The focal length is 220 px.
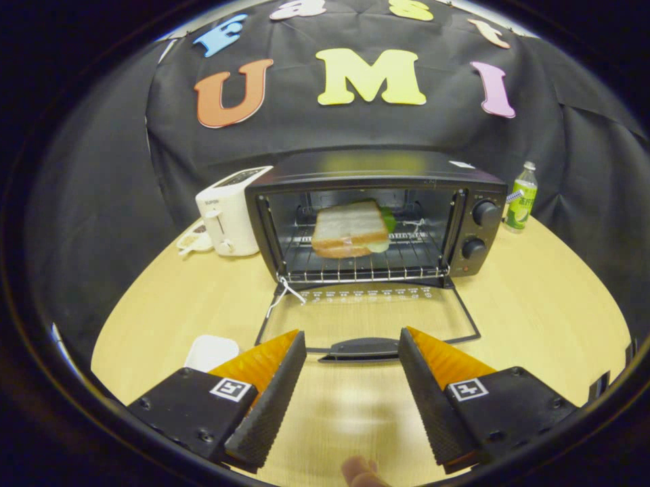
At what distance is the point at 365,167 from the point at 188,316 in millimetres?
345

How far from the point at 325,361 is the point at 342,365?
1.9 cm

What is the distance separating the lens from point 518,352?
0.150 meters

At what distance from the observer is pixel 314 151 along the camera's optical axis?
0.601m

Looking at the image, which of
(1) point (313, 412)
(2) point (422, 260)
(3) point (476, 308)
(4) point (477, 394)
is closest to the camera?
(4) point (477, 394)

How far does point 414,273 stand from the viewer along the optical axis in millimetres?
275

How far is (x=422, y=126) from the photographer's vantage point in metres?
0.531

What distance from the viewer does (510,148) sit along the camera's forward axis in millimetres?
509

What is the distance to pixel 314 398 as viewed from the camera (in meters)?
0.165

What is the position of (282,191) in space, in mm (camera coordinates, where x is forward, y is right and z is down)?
(227, -47, -63)

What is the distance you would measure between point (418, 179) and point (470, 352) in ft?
0.736

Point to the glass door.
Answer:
(369, 314)

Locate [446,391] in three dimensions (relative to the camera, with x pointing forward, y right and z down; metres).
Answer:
(0.057, 0.044, 0.066)

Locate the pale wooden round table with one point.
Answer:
(545, 304)

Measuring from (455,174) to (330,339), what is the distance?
25.6cm

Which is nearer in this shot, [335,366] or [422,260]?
[335,366]

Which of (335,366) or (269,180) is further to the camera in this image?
(269,180)

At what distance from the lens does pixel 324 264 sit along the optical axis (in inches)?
12.23

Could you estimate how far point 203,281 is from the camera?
347 millimetres
